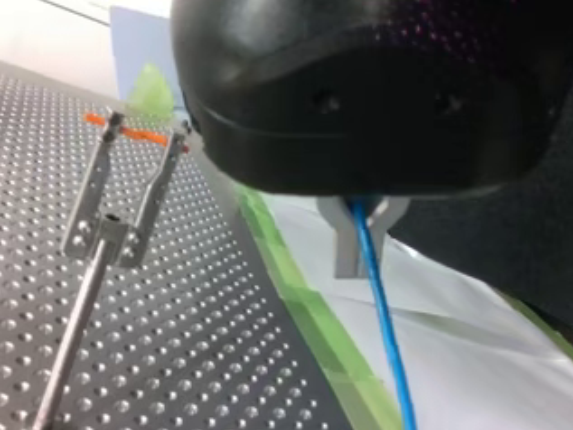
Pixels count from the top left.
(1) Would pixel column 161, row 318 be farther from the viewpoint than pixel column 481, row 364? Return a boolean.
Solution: false
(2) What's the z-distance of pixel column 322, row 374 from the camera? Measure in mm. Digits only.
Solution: 409
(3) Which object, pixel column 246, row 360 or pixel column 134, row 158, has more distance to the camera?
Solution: pixel column 134, row 158
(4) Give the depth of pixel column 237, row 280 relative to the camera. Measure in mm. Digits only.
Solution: 487
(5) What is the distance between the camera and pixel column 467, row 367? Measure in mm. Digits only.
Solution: 535
